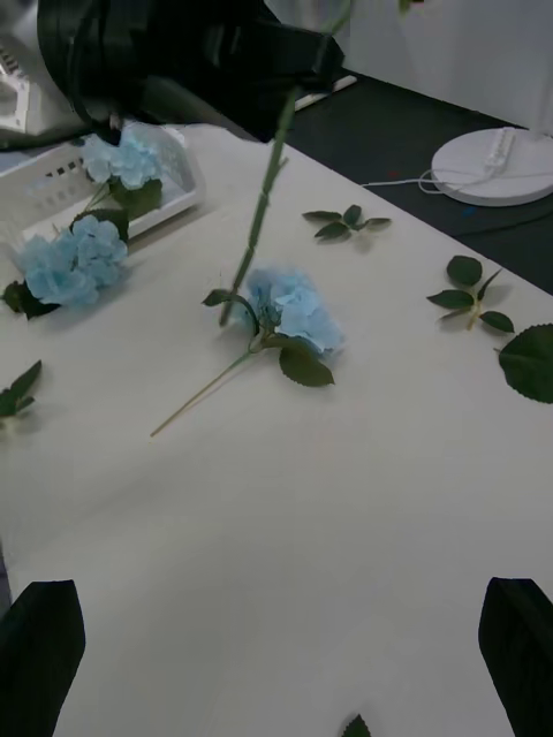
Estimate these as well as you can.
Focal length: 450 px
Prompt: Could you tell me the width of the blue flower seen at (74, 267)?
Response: 6.5 in

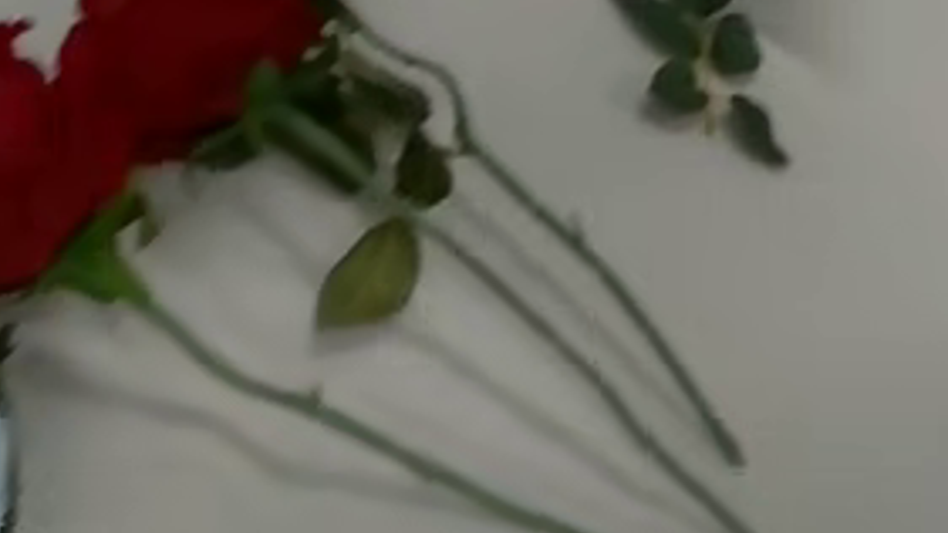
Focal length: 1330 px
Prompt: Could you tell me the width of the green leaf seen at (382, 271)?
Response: 1.1 in

